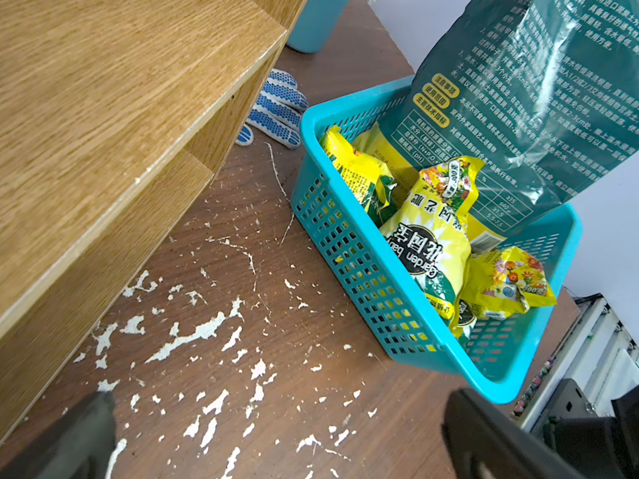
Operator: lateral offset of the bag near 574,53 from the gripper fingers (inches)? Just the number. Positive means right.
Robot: 10.1
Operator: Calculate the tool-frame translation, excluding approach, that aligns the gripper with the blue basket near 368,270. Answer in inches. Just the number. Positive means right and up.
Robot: (3.3, -3.8)
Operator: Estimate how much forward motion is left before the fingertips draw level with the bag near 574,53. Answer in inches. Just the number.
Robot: 10.2
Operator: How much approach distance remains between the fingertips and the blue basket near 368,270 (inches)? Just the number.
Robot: 7.6
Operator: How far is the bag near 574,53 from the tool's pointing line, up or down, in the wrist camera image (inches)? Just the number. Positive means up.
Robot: 2.6
